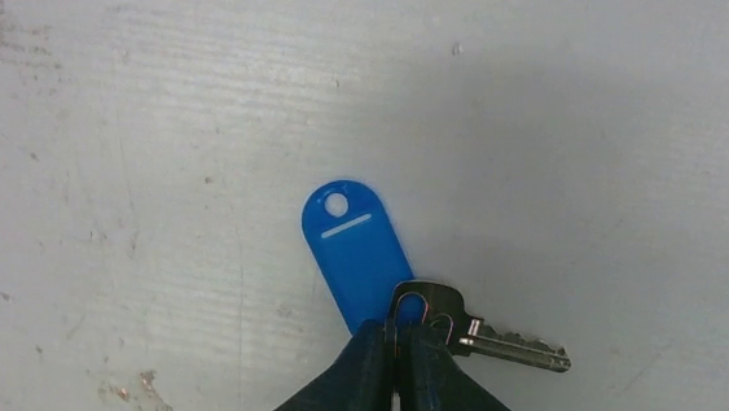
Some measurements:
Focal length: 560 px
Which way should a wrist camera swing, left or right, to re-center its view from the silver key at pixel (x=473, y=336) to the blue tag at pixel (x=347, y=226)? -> left
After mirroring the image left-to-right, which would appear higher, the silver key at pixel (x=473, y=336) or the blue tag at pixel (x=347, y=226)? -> the blue tag
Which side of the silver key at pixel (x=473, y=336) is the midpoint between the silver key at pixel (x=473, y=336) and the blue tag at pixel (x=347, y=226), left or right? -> left
